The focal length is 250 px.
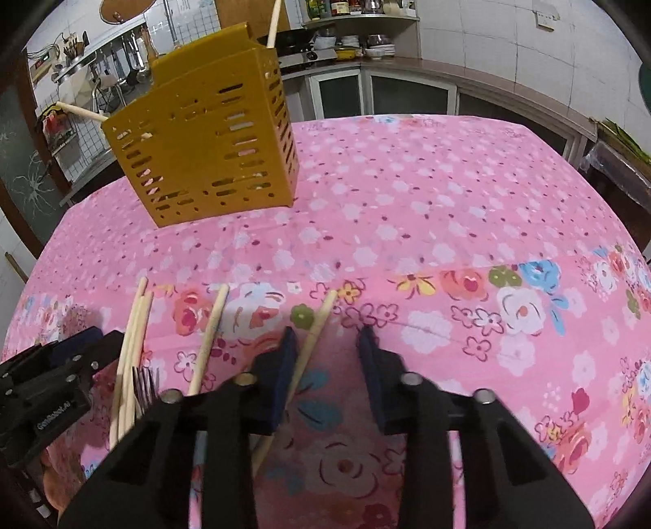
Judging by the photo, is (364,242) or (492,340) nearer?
(492,340)

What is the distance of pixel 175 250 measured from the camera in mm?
185

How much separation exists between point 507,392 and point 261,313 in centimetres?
14.3

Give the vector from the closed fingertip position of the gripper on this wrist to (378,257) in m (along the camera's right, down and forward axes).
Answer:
(0.031, -0.043, 0.025)

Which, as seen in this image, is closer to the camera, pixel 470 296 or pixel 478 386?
pixel 478 386

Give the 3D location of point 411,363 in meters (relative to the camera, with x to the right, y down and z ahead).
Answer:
(0.041, 0.047, 0.111)

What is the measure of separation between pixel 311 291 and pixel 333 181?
0.378 feet

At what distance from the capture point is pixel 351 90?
104.6 centimetres

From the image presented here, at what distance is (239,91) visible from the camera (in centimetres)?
12.9

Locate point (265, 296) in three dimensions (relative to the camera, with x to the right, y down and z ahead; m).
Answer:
(-0.036, 0.017, 0.146)

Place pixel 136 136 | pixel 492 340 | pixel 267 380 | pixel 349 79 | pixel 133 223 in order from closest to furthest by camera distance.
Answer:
pixel 267 380, pixel 492 340, pixel 136 136, pixel 133 223, pixel 349 79

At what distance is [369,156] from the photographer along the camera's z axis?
0.788ft

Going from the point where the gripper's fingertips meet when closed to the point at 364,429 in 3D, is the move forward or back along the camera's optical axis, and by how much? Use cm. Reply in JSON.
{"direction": "back", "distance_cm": 3.4}

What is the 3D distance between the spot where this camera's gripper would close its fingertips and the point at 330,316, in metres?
0.011

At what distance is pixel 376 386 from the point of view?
0.264 feet

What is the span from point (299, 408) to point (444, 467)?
0.080 meters

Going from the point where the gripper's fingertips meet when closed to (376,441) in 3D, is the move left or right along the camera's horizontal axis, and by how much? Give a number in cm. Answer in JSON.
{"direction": "right", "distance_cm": 2.1}

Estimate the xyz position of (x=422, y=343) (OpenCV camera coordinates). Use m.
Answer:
(0.049, 0.038, 0.116)

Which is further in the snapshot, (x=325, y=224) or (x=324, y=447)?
(x=325, y=224)

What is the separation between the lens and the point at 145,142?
0.475ft

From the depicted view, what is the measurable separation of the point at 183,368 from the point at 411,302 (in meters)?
0.137

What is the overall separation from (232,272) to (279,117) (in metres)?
0.122

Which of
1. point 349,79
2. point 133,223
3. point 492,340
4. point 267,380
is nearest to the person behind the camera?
point 267,380

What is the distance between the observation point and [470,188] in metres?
0.192

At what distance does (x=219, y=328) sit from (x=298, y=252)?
71 mm

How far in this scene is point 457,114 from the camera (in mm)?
751

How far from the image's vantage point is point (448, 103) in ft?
2.430
